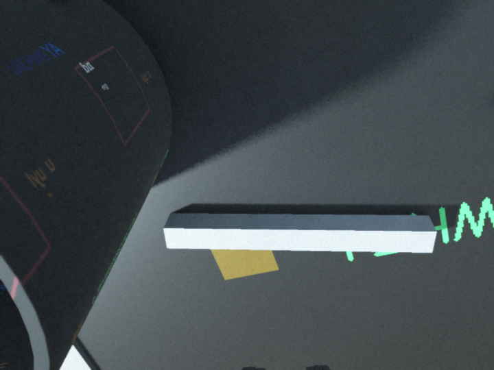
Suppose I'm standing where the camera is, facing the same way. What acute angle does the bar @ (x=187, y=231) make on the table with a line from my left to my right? 3 deg
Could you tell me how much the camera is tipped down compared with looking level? 59 deg
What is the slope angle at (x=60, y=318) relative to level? 90 deg
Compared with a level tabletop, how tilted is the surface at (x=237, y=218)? 90 deg
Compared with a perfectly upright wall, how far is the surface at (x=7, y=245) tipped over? 0 deg
